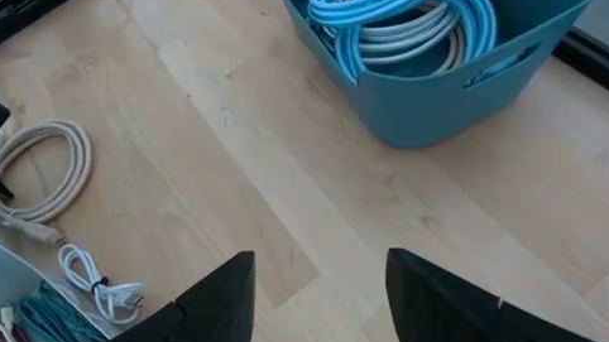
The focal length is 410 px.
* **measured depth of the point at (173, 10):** 54.1 cm
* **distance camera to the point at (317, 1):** 38.1 cm
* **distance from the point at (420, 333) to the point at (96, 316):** 35.1 cm
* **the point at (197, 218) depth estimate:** 38.6 cm
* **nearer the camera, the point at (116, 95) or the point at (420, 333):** the point at (420, 333)
